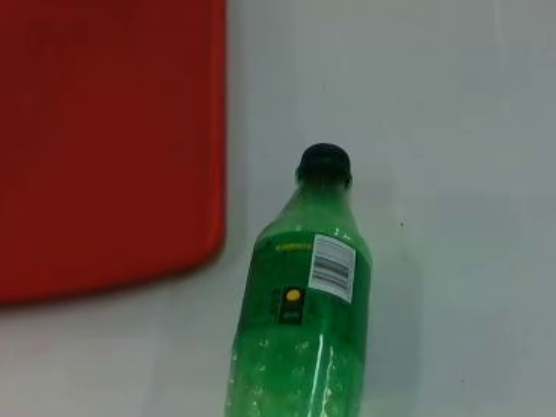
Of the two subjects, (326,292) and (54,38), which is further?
(54,38)

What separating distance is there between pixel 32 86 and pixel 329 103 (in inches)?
7.88

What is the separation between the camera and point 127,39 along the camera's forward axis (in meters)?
0.670

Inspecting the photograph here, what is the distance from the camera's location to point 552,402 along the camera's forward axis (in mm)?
437

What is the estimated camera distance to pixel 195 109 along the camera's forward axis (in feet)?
2.004

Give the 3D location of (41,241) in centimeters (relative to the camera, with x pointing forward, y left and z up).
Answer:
(53.9, 13.5, -2.0)

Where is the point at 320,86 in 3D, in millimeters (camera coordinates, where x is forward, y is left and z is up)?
(622, -28, 81)

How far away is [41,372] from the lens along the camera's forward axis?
1.566 feet

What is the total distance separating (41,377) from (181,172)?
15.7 centimetres

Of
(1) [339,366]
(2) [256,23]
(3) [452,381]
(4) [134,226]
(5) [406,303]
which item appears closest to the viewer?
(1) [339,366]

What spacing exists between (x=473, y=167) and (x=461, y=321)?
0.387ft

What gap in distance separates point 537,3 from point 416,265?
263mm

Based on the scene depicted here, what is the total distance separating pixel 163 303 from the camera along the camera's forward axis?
0.503 meters

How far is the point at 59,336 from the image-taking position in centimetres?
49.3

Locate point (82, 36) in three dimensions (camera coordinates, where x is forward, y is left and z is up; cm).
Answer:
(67.7, 13.7, 12.0)

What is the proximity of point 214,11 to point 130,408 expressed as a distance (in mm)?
328

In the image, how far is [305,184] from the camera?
1.667 feet

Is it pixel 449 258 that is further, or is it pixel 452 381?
pixel 449 258

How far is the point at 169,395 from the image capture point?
461 millimetres

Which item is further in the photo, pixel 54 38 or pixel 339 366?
pixel 54 38

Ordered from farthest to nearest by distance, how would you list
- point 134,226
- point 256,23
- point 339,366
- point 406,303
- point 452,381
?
point 256,23, point 134,226, point 406,303, point 452,381, point 339,366

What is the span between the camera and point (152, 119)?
0.607m

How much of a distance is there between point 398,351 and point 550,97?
0.226 m
